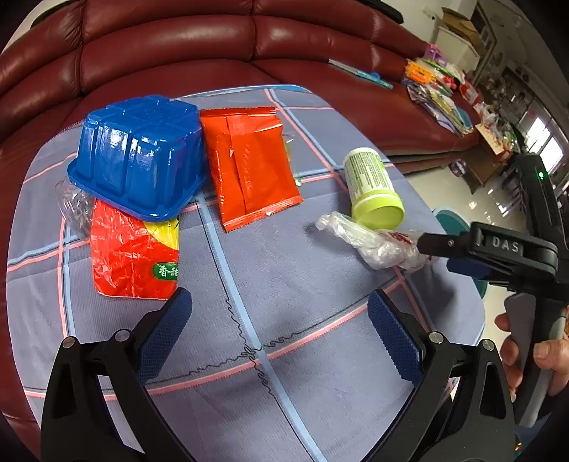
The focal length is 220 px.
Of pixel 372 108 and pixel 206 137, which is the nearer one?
pixel 206 137

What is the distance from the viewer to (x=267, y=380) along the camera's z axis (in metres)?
0.137

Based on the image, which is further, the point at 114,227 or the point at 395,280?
the point at 395,280

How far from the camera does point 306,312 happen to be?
0.564ft

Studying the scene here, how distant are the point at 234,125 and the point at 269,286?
0.136 meters

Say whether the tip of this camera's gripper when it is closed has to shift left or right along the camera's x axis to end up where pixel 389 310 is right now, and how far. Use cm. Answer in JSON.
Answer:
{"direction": "right", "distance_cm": 5.2}

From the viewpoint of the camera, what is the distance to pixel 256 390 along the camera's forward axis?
0.132 metres

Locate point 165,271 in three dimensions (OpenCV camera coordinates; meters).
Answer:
(-0.087, 0.032, 0.151)

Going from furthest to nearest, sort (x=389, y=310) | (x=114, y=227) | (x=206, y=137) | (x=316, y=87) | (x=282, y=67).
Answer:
(x=282, y=67)
(x=316, y=87)
(x=206, y=137)
(x=114, y=227)
(x=389, y=310)

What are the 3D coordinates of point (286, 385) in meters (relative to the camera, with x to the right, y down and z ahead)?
(0.006, 0.119, 0.137)

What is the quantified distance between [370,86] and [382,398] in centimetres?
99.3

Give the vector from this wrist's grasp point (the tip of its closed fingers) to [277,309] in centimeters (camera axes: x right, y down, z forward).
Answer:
(0.0, 2.9, 3.9)

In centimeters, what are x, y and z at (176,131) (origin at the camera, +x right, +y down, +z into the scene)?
(-7.3, -7.1, 13.3)

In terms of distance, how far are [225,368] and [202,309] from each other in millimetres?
50

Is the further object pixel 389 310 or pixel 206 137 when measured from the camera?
pixel 206 137

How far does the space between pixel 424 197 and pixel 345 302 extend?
126.0 cm

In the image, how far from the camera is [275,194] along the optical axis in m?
0.208

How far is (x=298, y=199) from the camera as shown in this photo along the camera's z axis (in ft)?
0.733

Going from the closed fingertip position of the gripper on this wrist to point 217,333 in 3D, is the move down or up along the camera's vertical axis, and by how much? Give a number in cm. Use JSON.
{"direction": "down", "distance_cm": 4.4}

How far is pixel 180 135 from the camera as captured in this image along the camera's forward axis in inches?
5.17

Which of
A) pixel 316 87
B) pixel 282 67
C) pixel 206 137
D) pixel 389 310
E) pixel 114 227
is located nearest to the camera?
pixel 389 310

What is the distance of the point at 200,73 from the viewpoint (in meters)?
0.516

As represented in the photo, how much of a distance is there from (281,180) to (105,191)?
156 millimetres

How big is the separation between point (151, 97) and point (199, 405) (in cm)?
28.4

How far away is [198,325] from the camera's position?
0.491 ft

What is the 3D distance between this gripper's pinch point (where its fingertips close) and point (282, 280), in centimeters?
5.3

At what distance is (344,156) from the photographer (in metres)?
0.291
